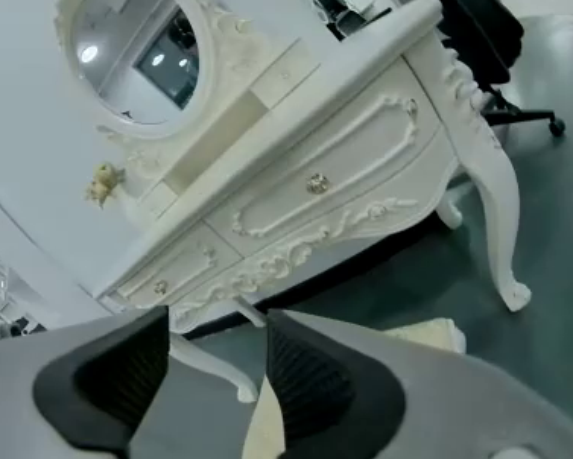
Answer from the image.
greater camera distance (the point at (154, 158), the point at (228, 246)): point at (154, 158)
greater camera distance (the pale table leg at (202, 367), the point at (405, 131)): pale table leg at (202, 367)
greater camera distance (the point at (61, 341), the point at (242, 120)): point at (242, 120)
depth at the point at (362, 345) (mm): 84
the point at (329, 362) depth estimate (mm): 79
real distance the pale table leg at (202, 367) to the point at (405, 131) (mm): 854
